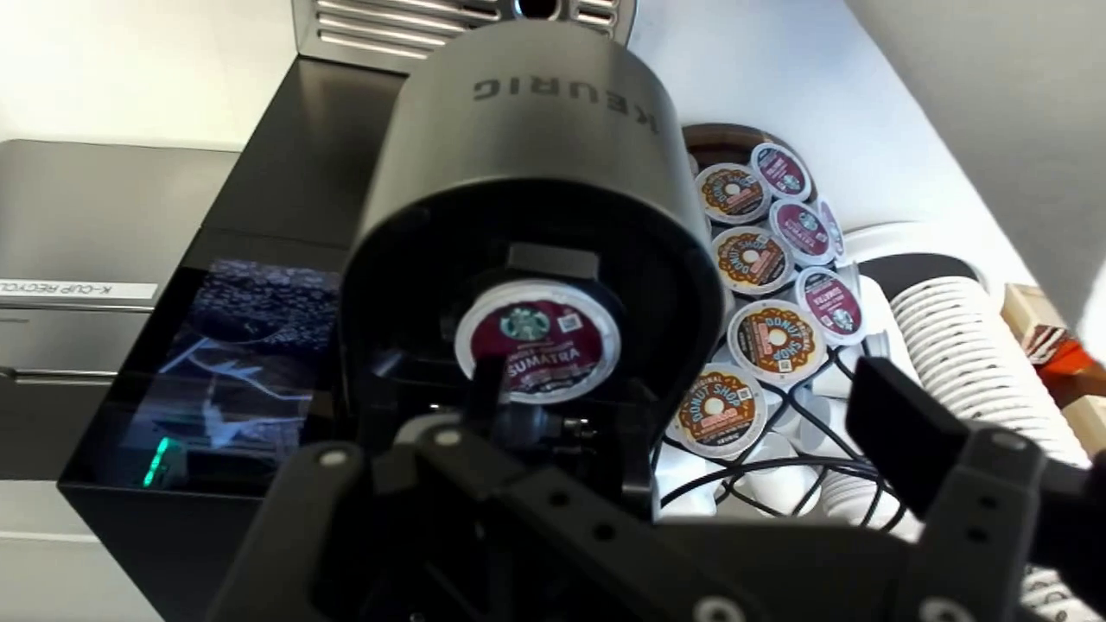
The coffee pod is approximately 0.05 m in width.
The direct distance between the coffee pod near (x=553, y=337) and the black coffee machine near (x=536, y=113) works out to 0.06 m.
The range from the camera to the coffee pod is 0.19 m.
